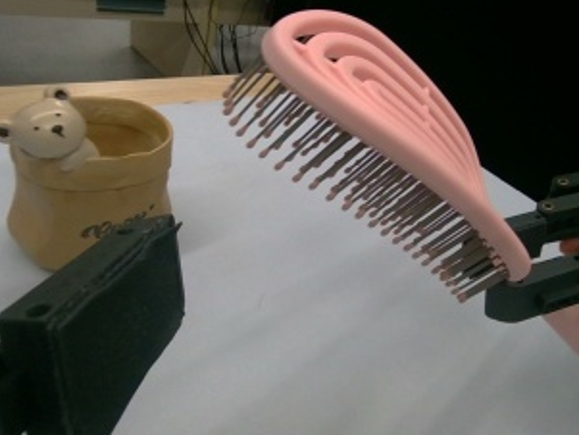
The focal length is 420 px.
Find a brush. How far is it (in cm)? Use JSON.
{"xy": [337, 104], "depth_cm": 10.1}
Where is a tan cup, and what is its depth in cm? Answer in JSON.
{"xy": [70, 206], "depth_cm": 21.0}
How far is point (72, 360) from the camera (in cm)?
5.7
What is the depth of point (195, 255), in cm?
27.7
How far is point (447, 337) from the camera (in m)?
0.28
